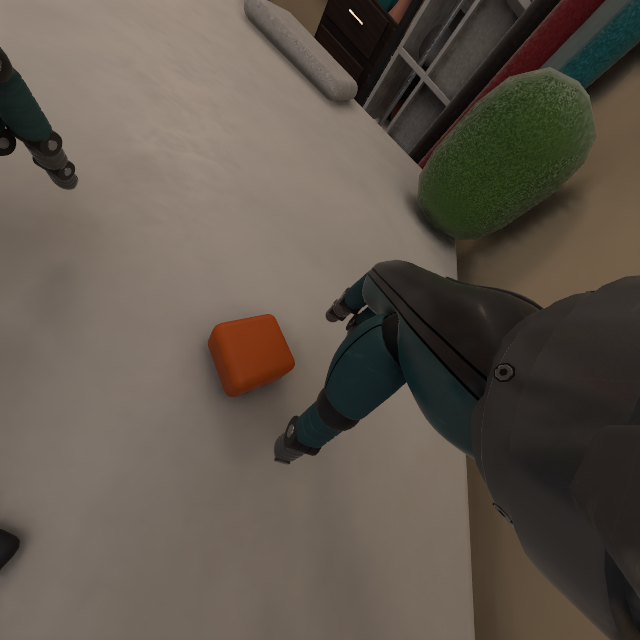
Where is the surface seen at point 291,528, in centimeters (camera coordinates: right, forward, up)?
(-2.3, 18.7, -16.6)

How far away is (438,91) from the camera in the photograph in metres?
1.512

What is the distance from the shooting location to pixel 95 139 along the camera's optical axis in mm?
257

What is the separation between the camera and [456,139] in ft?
1.895

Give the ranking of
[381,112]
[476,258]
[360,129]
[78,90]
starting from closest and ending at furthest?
[78,90] → [476,258] → [360,129] → [381,112]

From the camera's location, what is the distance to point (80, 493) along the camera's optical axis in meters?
0.140

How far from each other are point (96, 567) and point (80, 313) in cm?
16.3

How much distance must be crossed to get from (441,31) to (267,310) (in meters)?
2.356

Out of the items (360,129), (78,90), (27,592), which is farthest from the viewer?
(360,129)

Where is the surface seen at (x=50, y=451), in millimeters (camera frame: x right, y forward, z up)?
(-163, 142, -79)

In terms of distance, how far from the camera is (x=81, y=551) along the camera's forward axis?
0.431ft

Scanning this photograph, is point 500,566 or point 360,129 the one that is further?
point 360,129

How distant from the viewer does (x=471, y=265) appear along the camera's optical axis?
75.6 centimetres

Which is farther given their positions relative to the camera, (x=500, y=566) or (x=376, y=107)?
(x=376, y=107)

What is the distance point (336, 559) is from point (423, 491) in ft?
0.426

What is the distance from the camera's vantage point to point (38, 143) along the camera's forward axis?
138 mm

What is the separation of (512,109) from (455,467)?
702mm

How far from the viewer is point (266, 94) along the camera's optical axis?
0.556 m

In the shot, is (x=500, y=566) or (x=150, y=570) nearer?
(x=150, y=570)

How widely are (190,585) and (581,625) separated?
348 millimetres

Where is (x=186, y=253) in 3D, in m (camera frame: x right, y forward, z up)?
(-0.143, 0.251, 0.071)

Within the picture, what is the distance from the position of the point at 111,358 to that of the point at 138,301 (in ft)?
0.174

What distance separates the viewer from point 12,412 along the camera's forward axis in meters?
0.141
